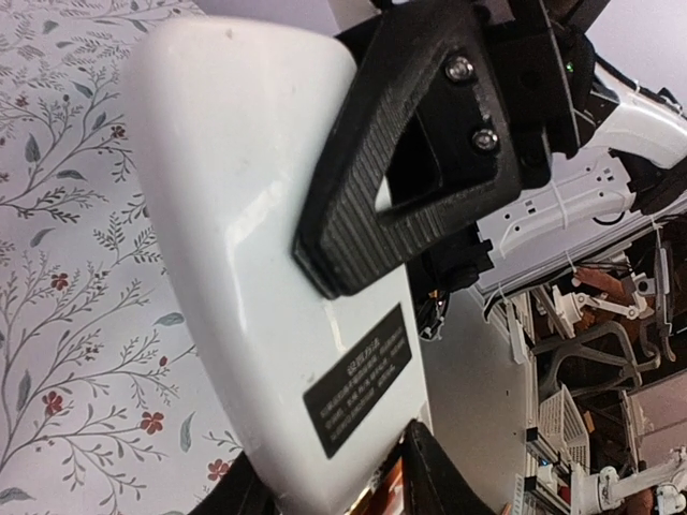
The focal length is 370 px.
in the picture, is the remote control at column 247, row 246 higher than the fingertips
Yes.
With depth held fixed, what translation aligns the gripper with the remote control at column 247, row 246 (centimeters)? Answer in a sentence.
Pointing the fingers straight at the remote control at column 247, row 246 calls for a shift of 1.4 cm to the left and 6.5 cm up.
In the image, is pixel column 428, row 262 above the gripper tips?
Yes.
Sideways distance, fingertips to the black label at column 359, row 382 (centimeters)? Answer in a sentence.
The sideways correction needed to align the end effector with the black label at column 359, row 382 is 0.3 cm to the right.
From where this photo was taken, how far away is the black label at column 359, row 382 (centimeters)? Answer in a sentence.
In this image, the depth of the black label at column 359, row 382 is roughly 7.1 cm.
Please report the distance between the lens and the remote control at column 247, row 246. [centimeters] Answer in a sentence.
The distance from the camera to the remote control at column 247, row 246 is 5.2 cm.
